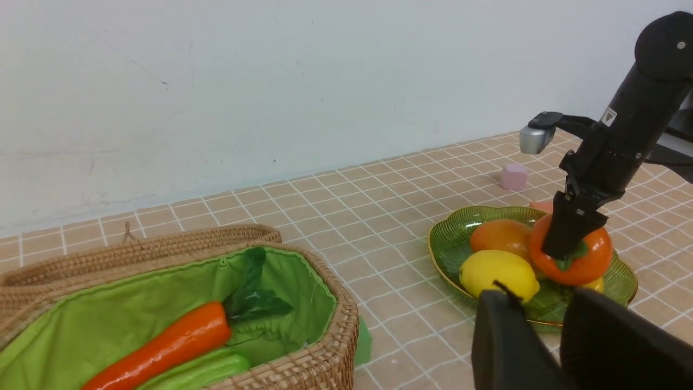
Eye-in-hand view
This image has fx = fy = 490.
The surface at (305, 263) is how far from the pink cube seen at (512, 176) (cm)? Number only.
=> 54.7
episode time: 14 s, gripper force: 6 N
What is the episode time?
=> 14 s
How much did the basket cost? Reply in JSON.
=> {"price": null, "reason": "can't tell from the photo"}
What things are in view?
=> A basket, a plate, toy-like produce, a pink block, a table and a black robot gripper
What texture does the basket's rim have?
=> A woven, braided texture
